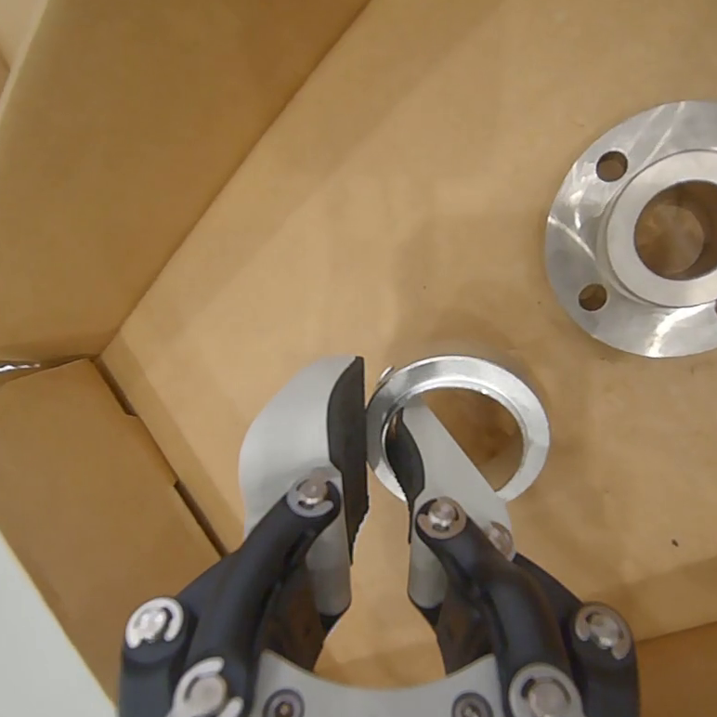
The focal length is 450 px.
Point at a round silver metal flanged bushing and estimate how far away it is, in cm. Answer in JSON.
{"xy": [684, 228], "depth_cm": 10.3}
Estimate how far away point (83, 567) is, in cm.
17.0
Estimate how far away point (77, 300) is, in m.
0.173
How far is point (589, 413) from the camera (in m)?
0.124
